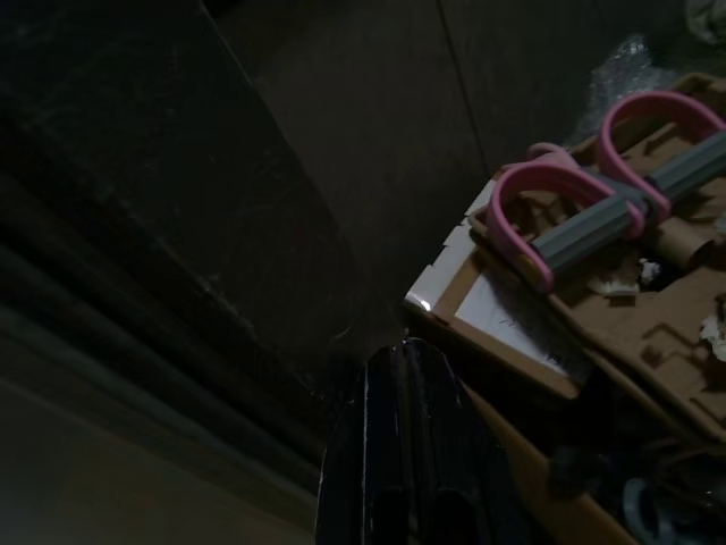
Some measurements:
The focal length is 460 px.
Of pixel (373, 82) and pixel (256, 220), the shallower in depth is pixel (256, 220).
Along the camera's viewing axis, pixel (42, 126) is 67 millimeters out.
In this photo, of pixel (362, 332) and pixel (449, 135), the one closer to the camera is pixel (362, 332).
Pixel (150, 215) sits 68 millimeters from the camera.
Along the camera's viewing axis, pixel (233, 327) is 79 millimeters out.
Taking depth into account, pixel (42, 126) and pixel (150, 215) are 20 millimeters apart.
